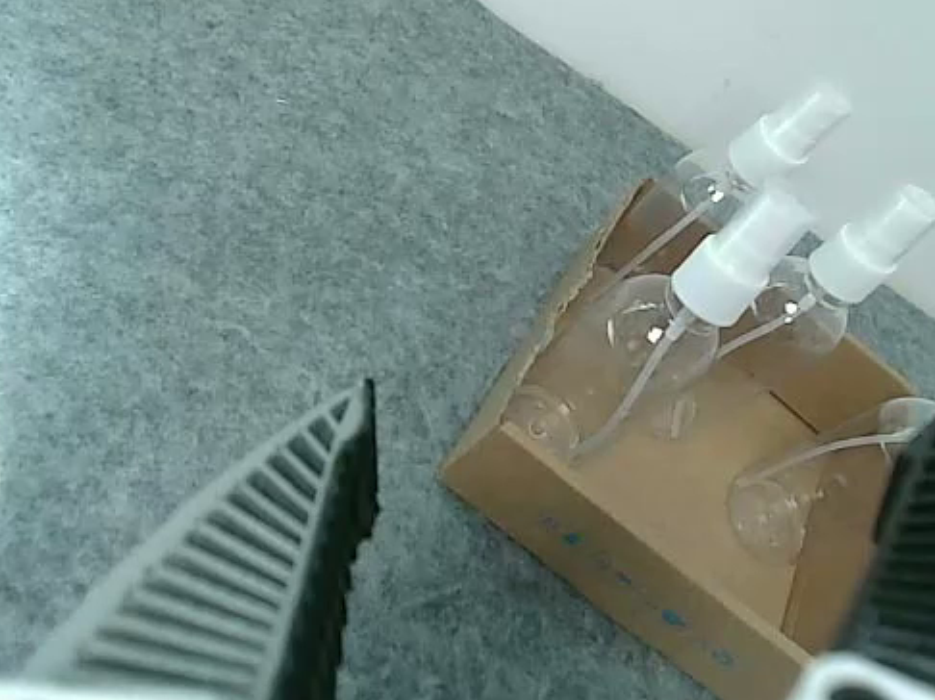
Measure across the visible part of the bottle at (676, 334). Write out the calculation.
Actual size ~ 4.1 cm
Edges: (623, 281), (709, 367)
Size in the image = sqrt((709 - 623)**2 + (367 - 281)**2) = 122 px
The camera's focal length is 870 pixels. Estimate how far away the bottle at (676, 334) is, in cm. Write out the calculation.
Depth = focal length * actual size / size in the image = 870 * 4.1 / 122 = 29.2 cm
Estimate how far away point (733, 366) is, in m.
0.43
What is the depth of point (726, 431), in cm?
41.0
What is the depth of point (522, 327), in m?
0.39
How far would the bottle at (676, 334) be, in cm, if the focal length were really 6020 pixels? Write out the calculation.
Depth = focal length * actual size / size in the image = 6020 * 4.1 / 122 = 202.3 cm
